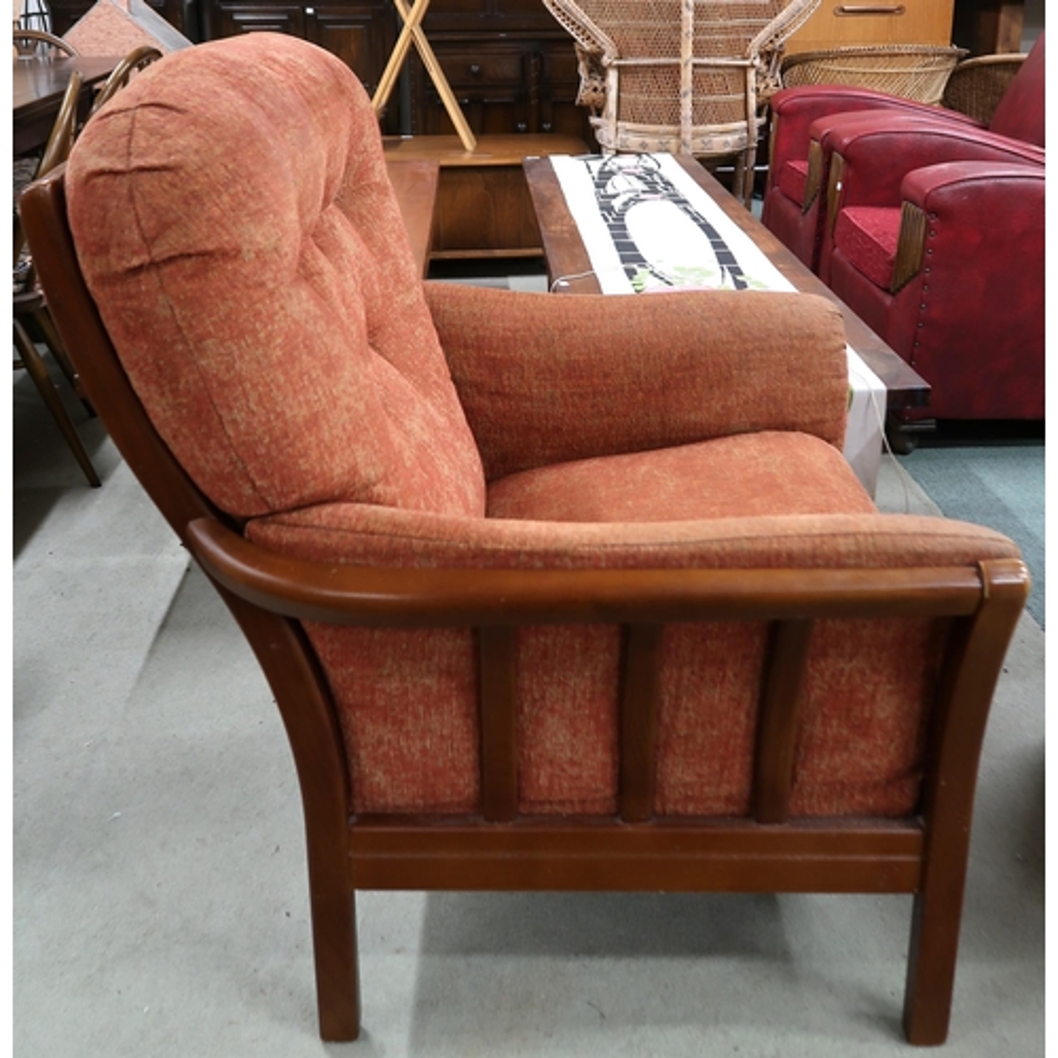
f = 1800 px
> Which of the woven basket located at (877,68) and the tufted back cushion located at (267,284) is at the front, depth-wise? Reply in plain English.
Pretty sure it's the tufted back cushion.
> Tell me which of the white table runner located at (690,252) and the armrest cushion located at (637,369) is more distant from the lens. Reply in plain English.
The white table runner, by depth.
> i need the depth for the seat cushion located at (688,483)
Reply in plain English.
Depth: 6.7 feet.
